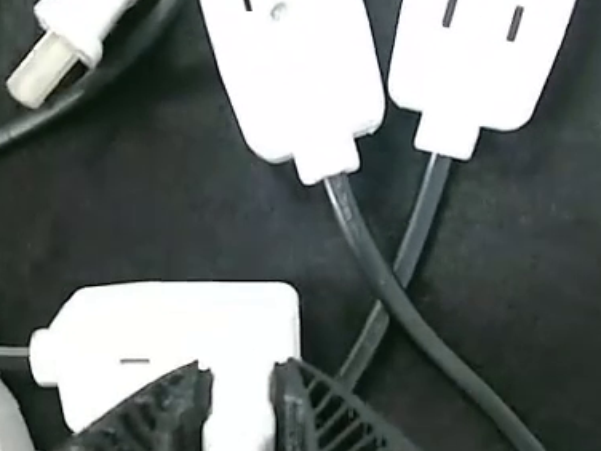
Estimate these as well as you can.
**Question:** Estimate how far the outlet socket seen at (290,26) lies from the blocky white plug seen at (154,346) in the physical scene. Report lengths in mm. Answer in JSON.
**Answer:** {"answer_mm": 65}

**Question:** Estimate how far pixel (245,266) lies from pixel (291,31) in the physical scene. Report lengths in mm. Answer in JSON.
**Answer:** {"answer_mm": 51}

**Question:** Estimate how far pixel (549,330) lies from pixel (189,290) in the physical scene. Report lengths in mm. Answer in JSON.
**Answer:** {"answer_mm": 75}

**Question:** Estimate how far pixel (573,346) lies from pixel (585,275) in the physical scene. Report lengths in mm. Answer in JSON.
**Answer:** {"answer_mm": 15}

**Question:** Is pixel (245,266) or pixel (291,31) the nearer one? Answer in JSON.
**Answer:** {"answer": "pixel (291,31)"}

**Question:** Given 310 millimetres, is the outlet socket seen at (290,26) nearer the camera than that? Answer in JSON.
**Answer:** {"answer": true}

